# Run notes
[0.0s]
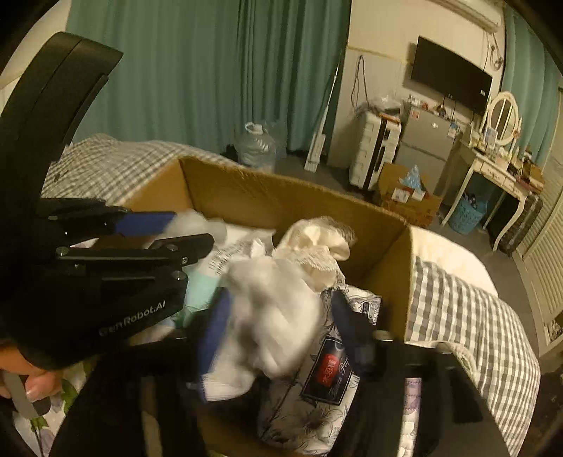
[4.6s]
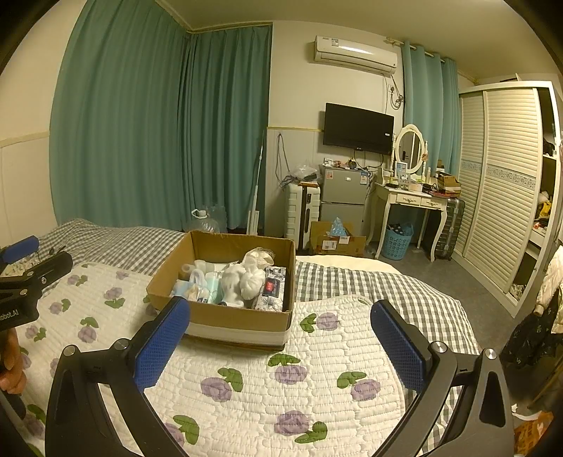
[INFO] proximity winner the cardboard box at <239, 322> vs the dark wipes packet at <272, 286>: The cardboard box.
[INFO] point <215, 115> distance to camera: 193 centimetres.
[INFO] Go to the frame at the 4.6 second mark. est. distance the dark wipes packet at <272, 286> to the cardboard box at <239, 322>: 8 centimetres.
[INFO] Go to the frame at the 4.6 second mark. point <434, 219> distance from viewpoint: 190 centimetres.
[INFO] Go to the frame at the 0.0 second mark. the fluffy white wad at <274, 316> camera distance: 11 centimetres.
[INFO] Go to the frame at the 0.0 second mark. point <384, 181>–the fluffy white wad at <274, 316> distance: 148 centimetres.
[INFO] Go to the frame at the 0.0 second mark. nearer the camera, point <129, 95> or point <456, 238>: Point <129, 95>.
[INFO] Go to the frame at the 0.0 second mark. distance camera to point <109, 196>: 29 centimetres.
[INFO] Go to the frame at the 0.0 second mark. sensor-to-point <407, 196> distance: 113 centimetres.
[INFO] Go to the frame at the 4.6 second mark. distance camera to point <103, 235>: 62 centimetres.
